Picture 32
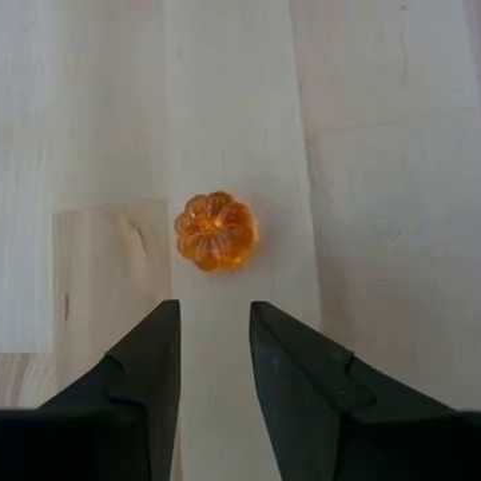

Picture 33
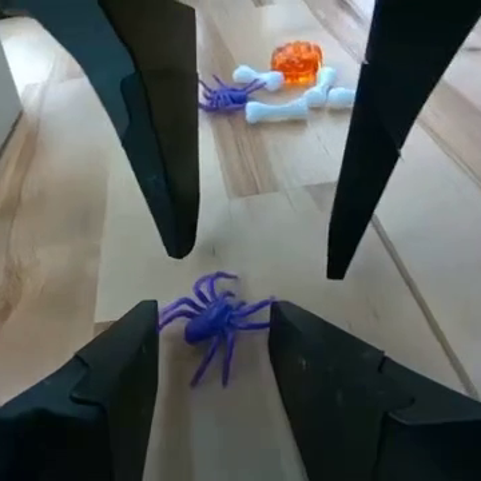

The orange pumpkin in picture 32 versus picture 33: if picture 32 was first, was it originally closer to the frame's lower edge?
yes
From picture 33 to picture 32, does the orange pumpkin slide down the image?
yes
